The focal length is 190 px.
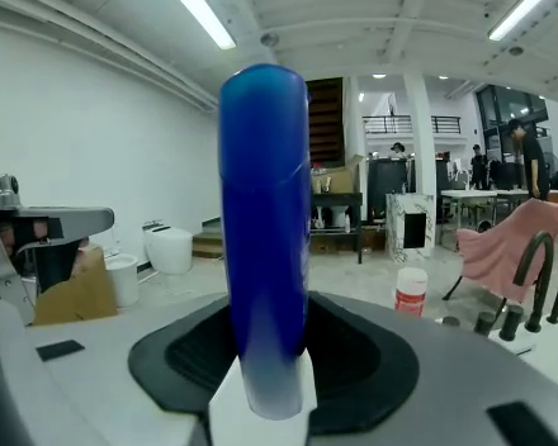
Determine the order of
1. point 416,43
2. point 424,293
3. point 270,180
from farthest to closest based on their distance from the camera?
point 416,43 > point 424,293 > point 270,180

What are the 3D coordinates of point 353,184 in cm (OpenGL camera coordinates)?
(106.3, 53.4, -258.4)

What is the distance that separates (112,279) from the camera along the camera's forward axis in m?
1.27

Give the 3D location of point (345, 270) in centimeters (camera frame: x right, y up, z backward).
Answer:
(74.4, -54.6, -209.4)

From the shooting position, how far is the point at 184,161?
284.6cm

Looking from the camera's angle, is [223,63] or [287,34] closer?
[287,34]

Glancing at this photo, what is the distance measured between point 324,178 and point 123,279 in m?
2.54

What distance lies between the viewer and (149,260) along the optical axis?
2.25m

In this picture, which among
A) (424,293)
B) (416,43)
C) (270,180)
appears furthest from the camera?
(416,43)

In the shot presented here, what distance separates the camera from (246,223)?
80mm

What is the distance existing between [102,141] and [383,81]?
26.589 ft

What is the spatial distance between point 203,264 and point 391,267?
2304 millimetres

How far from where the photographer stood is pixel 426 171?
7.212 ft

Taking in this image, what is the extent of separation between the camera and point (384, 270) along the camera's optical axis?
1977 millimetres

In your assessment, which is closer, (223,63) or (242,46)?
(242,46)

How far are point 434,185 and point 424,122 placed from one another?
2.977ft

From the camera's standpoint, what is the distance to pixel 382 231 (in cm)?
251.5

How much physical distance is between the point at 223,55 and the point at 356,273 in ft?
10.83

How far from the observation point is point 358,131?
2.57 metres

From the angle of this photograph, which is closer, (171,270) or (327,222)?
(171,270)

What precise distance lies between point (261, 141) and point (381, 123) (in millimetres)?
9752

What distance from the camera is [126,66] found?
1407 millimetres

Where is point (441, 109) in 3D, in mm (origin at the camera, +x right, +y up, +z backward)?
(7555, 4895, -6187)
